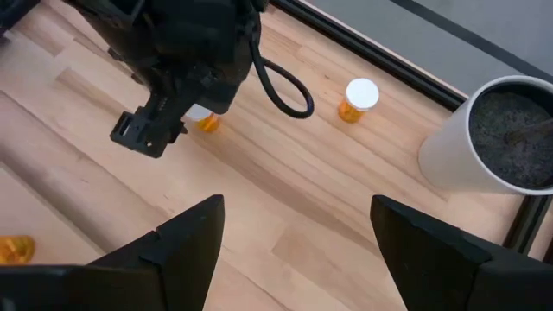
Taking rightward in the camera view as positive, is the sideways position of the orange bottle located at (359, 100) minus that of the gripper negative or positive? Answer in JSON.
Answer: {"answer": "positive"}
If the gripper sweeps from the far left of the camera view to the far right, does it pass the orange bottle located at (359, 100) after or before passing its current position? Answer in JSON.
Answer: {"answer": "after"}
